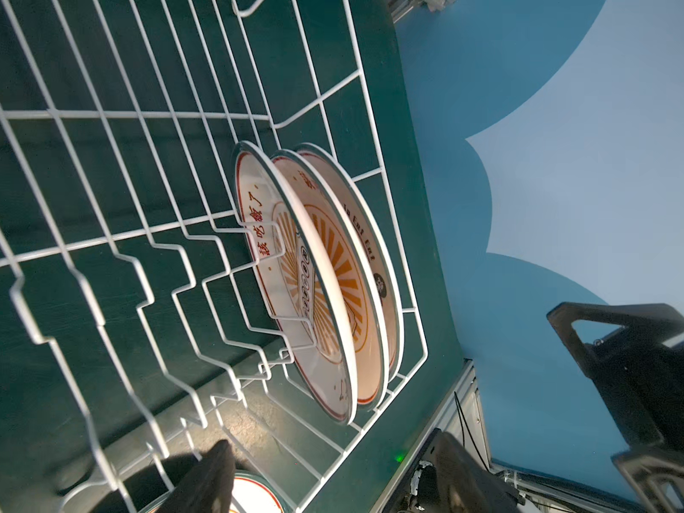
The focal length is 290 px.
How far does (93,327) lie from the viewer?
0.197 metres

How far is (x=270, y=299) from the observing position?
0.293 meters

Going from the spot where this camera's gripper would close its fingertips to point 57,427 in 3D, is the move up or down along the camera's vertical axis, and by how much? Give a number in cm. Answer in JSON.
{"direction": "down", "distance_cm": 5.2}

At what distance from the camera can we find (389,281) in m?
0.165

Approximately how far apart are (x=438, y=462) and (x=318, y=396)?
6.83 inches

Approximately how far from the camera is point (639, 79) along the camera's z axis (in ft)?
1.331

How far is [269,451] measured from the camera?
296mm

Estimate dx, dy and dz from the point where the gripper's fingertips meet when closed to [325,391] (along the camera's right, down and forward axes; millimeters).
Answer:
(-11, 50, 142)

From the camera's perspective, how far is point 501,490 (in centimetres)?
7.3

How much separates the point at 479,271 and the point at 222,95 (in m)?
0.545

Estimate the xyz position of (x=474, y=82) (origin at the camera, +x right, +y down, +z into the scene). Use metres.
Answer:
(0.224, -0.274, 0.512)

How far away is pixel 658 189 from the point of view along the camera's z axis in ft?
1.397

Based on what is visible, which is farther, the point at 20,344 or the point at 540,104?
the point at 540,104

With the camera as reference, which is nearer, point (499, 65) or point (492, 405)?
point (499, 65)

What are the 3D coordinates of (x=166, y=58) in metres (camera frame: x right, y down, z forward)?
(-0.144, -0.151, 0.240)

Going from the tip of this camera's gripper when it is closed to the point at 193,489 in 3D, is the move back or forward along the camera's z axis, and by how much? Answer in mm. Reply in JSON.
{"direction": "back", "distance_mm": 32}

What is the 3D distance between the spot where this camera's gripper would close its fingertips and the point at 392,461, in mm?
449

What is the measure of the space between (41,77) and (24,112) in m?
0.025

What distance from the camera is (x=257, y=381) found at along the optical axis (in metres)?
0.290

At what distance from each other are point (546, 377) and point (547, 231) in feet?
0.956

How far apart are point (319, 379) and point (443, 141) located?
1.613 feet

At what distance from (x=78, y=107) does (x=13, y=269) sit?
10.8cm

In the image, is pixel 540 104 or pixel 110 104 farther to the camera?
pixel 540 104

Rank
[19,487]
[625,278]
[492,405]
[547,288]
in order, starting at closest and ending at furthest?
1. [19,487]
2. [625,278]
3. [547,288]
4. [492,405]

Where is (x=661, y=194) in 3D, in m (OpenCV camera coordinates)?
(0.450, -0.082, 0.426)

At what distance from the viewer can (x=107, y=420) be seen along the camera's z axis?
0.657 feet

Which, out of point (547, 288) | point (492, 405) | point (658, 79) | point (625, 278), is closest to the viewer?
point (658, 79)
